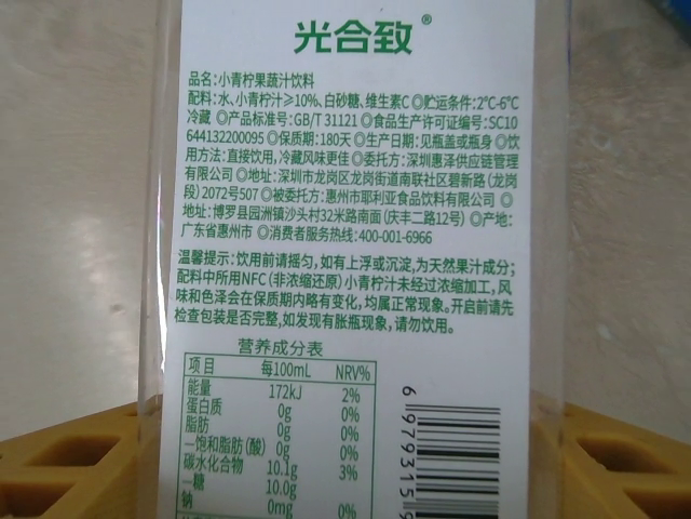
am i right that the spot at pixel [669, 20] is further from camera than the spot at pixel [186, 288]
Reply YES or NO. YES.
Depth to the spot at pixel [49, 200], please. No need to be exact. 15 centimeters.
Depth estimate for the spot at pixel [615, 264], please. No need to be exact. 14 centimeters.
Between the spot at pixel [485, 433] and the spot at pixel [18, 187], which is nearer the lens? The spot at pixel [485, 433].
Next, the distance between the spot at pixel [186, 288] and the spot at pixel [18, 187]. No need to be exact. 13 centimeters.
